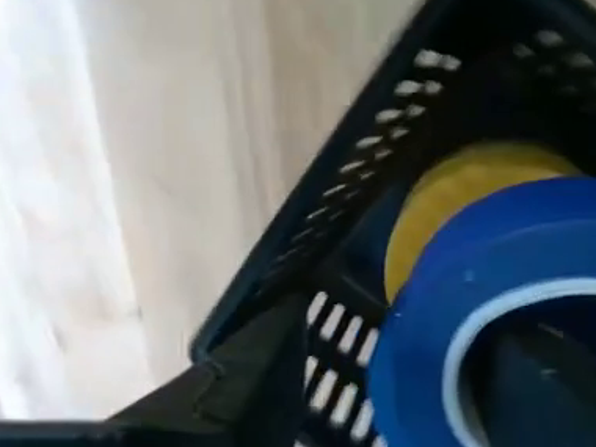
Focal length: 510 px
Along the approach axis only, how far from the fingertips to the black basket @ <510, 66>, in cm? Roughly 3.9 cm.
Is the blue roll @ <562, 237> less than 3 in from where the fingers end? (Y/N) Y.
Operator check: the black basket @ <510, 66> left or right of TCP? Right.
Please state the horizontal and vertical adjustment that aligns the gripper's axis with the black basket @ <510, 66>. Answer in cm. 3.3 cm right, 5.3 cm up.
